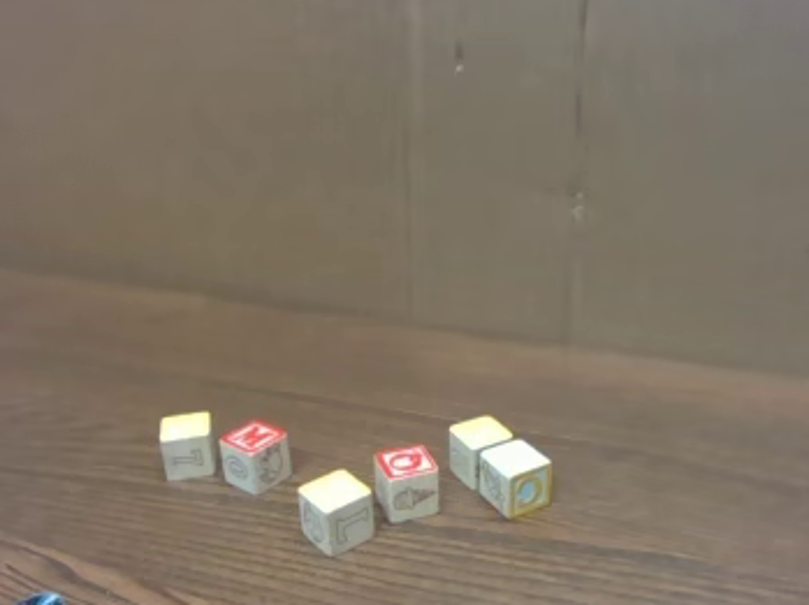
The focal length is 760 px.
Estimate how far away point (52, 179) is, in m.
0.856
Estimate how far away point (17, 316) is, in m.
0.756
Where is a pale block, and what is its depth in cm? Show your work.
Pixel: (478, 432)
Endpoints: (455, 469), (490, 418)
Span in pixels = sqrt((490 - 455)**2 + (469 - 418)**2) = 62 px
Real span ~ 3.8 cm
Depth = focal length * real span / span in pixels = 760 * 3.8 / 62 = 46.6 cm
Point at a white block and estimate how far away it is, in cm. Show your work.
Pixel: (334, 499)
Endpoints: (323, 478), (351, 545)
Span in pixels = sqrt((351 - 323)**2 + (545 - 478)**2) = 73 px
Real span ~ 3.8 cm
Depth = focal length * real span / span in pixels = 760 * 3.8 / 73 = 39.6 cm
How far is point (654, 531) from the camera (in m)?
0.415
